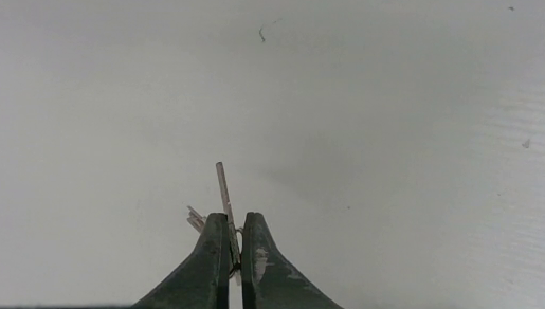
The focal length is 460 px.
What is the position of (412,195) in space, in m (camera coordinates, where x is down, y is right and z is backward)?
(0.021, 0.073, -0.244)

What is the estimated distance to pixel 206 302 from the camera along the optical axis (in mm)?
80

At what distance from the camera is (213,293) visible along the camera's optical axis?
0.281 ft

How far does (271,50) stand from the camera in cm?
28.6

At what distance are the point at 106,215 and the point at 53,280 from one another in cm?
6.7

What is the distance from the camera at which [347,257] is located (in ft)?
0.82

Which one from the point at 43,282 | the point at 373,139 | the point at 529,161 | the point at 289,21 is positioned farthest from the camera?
the point at 43,282

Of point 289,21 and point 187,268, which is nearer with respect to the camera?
point 187,268

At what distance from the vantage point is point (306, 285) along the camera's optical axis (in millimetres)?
92

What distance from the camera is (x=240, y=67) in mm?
292

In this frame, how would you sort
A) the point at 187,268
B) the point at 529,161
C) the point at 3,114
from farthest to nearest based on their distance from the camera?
the point at 3,114 → the point at 529,161 → the point at 187,268

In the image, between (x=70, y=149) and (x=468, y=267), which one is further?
(x=70, y=149)

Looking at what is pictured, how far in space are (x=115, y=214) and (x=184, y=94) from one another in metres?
0.10

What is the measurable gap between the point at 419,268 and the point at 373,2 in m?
0.15

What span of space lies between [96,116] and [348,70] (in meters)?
0.18

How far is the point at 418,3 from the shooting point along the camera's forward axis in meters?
0.26

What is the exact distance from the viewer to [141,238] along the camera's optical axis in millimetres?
300

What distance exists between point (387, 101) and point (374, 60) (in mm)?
25

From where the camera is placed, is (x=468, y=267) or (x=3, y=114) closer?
(x=468, y=267)

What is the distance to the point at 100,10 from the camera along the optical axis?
34.4cm

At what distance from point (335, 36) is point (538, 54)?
0.10m

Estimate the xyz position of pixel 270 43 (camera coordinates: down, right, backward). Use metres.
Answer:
(-0.069, -0.002, -0.287)

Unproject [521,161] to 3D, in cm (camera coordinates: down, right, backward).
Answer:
(0.3, 12.0, -22.8)
